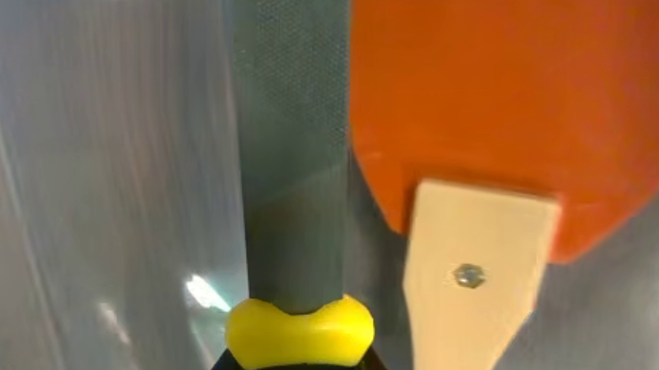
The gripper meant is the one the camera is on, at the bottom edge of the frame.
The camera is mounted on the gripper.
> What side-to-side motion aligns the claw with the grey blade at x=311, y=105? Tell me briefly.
About 0.2 cm right, I think.
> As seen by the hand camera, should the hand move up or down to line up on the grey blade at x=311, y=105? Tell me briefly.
Needs to go up.
